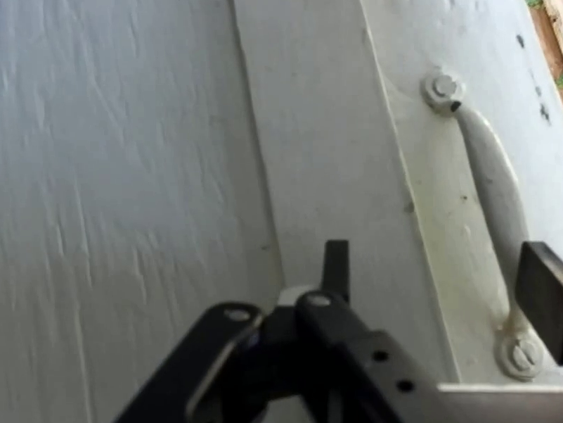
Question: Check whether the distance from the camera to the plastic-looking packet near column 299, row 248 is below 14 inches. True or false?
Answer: I can't see the plastic-looking packet here.

Question: Locate the curved painted handle and estimate the distance from the camera (inches).
Answer: column 495, row 177, 7 inches

